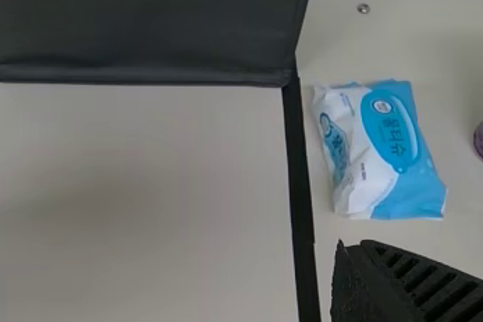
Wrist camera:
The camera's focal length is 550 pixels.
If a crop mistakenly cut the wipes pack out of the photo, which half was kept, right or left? Left
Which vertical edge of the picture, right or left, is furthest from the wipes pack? Left
